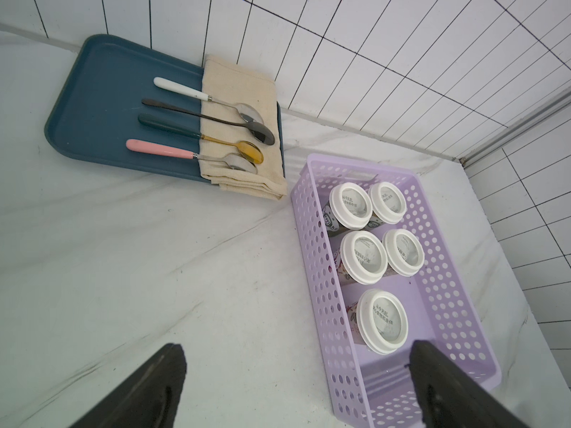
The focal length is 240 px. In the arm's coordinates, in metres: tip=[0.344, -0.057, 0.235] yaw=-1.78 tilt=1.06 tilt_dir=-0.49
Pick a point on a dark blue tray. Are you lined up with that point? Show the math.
Dark blue tray: pixel (91, 123)
Where the gripper would land if lowered vertically: (199, 358)
Offset right in the image ≈ -0.183 m
Offset up in the image ≈ 0.252 m
Image right, in the arm's axes = (cos(yaw), sin(yaw)) = (cos(-1.78), sin(-1.78)) = (-0.208, -0.978)
Image up, in the arm's axes = (-sin(yaw), cos(yaw)) = (0.978, -0.208)
Move = offset right × image right + offset up × image up = -0.183 × (-0.208, -0.978) + 0.252 × (0.978, -0.208) = (0.285, 0.127) m
Target = tip + move = (0.344, -0.057) + (0.285, 0.127) = (0.629, 0.070) m
Length of the move = √(0.285² + 0.127²) = 0.312 m
Lined up (within 0.02 m)? 0.312 ≥ 0.02, so no
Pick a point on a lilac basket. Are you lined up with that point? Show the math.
Lilac basket: pixel (386, 387)
Where the gripper would land if lowered vertically: (199, 358)
Offset right in the image ≈ 0.269 m
Offset up in the image ≈ -0.033 m
Image right, in the arm's axes = (cos(yaw), sin(yaw)) = (cos(-1.78), sin(-1.78)) = (-0.208, -0.978)
Image up, in the arm's axes = (-sin(yaw), cos(yaw)) = (0.978, -0.208)
Move = offset right × image right + offset up × image up = 0.269 × (-0.208, -0.978) + (-0.033) × (0.978, -0.208) = (-0.088, -0.256) m
Target = tip + move = (0.344, -0.057) + (-0.088, -0.256) = (0.256, -0.313) m
Length of the move = √((-0.088)² + (-0.256)²) = 0.271 m
Lined up (within 0.02 m)? 0.271 ≥ 0.02, so no
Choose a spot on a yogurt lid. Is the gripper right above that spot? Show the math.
Yogurt lid: pixel (405, 259)
Where the gripper would land if lowered vertically: (199, 358)
Offset right in the image ≈ 0.274 m
Offset up in the image ≈ 0.127 m
Image right, in the arm's axes = (cos(yaw), sin(yaw)) = (cos(-1.78), sin(-1.78)) = (-0.208, -0.978)
Image up, in the arm's axes = (-sin(yaw), cos(yaw)) = (0.978, -0.208)
Move = offset right × image right + offset up × image up = 0.274 × (-0.208, -0.978) + 0.127 × (0.978, -0.208) = (0.067, -0.294) m
Target = tip + move = (0.344, -0.057) + (0.067, -0.294) = (0.411, -0.351) m
Length of the move = √(0.067² + (-0.294)²) = 0.302 m
Lined up (within 0.02 m)? 0.302 ≥ 0.02, so no
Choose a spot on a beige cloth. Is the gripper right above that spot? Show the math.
Beige cloth: pixel (232, 82)
Where the gripper would land if lowered vertically: (199, 358)
Offset right in the image ≈ -0.022 m, ignoring height (the point only appears right of the landing spot because of the viewpoint)
Offset up in the image ≈ 0.400 m
Image right, in the arm's axes = (cos(yaw), sin(yaw)) = (cos(-1.78), sin(-1.78)) = (-0.208, -0.978)
Image up, in the arm's axes = (-sin(yaw), cos(yaw)) = (0.978, -0.208)
Move = offset right × image right + offset up × image up = -0.022 × (-0.208, -0.978) + 0.400 × (0.978, -0.208) = (0.396, -0.062) m
Target = tip + move = (0.344, -0.057) + (0.396, -0.062) = (0.740, -0.119) m
Length of the move = √(0.396² + (-0.062)²) = 0.401 m
Lined up (within 0.02 m)? 0.401 ≥ 0.02, so no
